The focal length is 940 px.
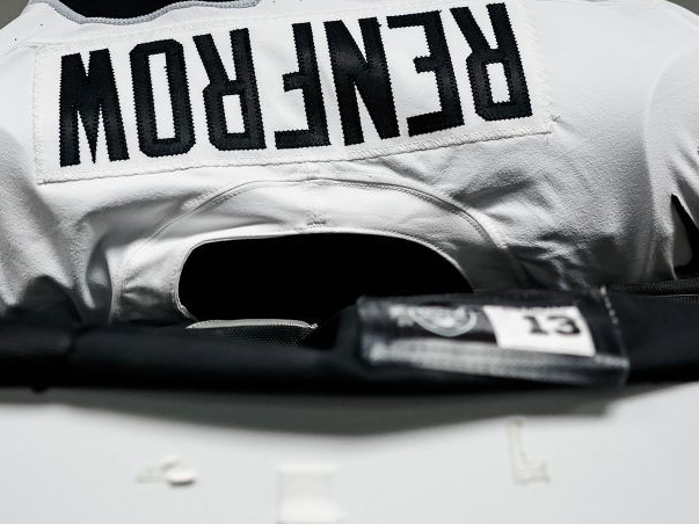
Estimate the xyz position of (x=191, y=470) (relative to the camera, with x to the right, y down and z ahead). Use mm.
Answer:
(-69, 91, 408)

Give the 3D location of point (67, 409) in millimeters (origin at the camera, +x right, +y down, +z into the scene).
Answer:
(-124, 65, 408)

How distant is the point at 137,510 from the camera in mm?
403

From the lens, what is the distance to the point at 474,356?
41 cm

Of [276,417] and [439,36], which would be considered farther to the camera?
[439,36]

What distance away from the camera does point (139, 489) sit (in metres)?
0.40

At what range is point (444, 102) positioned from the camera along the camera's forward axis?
0.51 metres

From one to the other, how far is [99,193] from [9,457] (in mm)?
157

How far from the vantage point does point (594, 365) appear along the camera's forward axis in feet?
1.35

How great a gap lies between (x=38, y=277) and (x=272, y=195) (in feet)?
0.46

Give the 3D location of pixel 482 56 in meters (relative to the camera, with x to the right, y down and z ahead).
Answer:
(0.07, -0.11, 0.52)

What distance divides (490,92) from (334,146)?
0.09m

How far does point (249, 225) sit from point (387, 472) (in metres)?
0.17

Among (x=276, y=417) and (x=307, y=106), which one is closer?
(x=276, y=417)

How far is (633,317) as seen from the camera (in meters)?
0.44

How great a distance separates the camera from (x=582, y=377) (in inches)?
16.2

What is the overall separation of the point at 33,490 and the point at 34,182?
0.58 ft

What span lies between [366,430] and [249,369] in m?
0.06

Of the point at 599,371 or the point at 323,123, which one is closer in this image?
the point at 599,371

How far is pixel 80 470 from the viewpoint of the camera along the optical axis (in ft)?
1.33

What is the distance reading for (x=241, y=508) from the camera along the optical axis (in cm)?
41
